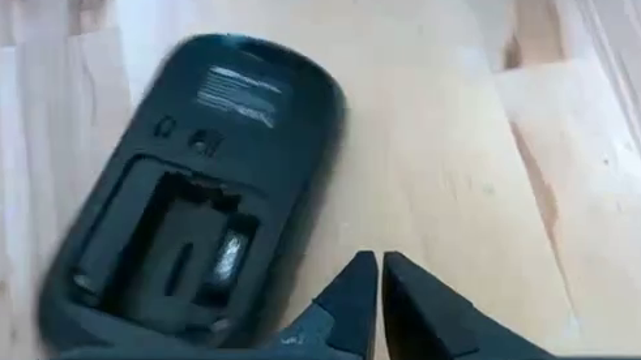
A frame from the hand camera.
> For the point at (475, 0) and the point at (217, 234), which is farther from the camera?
the point at (475, 0)
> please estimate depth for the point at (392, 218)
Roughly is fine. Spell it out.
six inches
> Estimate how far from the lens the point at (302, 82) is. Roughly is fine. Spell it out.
five inches
